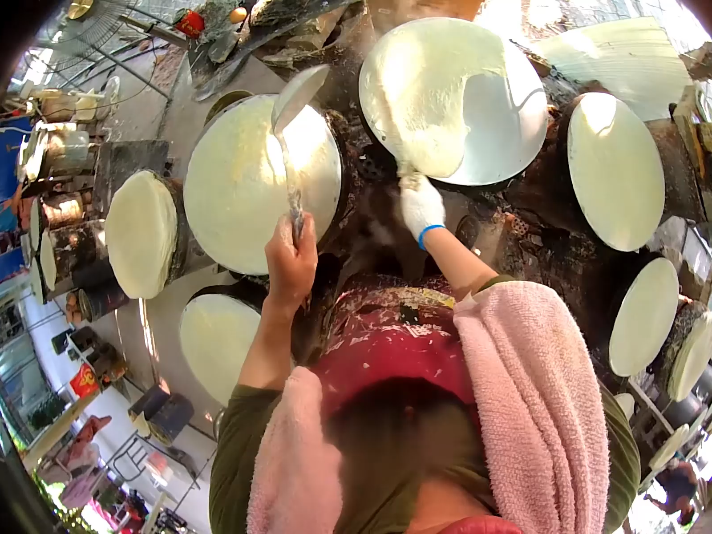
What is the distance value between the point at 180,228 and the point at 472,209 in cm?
120.1

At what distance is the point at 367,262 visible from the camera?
4.337 feet

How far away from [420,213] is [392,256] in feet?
2.786

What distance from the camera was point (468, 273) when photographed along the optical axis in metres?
0.376

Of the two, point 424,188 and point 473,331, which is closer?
point 473,331

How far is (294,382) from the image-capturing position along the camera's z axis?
0.220 meters

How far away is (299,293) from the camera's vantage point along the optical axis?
33.0 cm

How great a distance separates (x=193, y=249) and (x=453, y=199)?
1081 millimetres

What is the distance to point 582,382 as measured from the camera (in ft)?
0.493

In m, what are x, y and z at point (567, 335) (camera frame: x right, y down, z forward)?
(0.195, 0.060, 0.191)

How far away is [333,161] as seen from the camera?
48.7cm

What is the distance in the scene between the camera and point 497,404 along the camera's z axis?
0.164 meters

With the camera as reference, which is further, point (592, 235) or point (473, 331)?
point (592, 235)

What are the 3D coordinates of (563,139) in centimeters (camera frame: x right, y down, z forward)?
(44.1, -28.9, 41.8)

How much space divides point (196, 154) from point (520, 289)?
67.4 centimetres

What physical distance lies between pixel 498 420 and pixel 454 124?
1.549 feet

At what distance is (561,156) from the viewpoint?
0.441 m

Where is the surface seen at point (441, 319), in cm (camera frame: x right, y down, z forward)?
(13.9, 8.5, 42.2)

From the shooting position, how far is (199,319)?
63.2 centimetres

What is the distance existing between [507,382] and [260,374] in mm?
305
